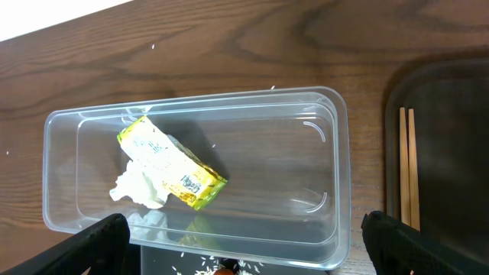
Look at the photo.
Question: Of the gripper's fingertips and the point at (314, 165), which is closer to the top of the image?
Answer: The point at (314, 165)

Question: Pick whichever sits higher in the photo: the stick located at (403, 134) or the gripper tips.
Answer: The stick located at (403, 134)

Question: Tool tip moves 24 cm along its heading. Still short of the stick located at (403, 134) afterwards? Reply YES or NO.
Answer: NO

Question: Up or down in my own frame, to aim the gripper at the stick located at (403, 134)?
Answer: Down

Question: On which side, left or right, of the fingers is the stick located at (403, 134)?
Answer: Right

